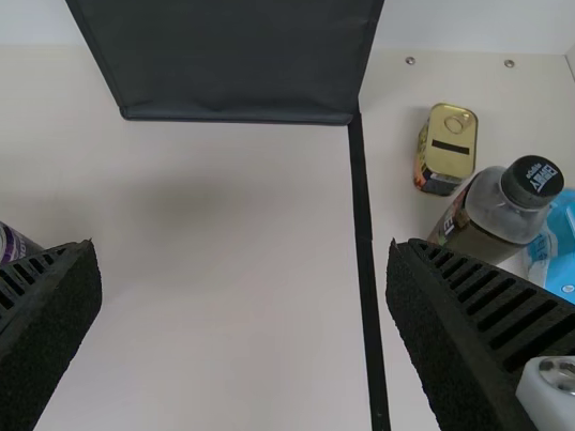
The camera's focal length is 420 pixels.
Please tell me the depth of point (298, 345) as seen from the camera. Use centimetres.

42.1

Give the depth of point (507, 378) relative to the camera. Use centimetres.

6.7

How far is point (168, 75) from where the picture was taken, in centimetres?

46.9

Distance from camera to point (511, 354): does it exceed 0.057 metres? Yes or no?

Yes

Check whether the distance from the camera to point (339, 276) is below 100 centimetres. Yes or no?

Yes

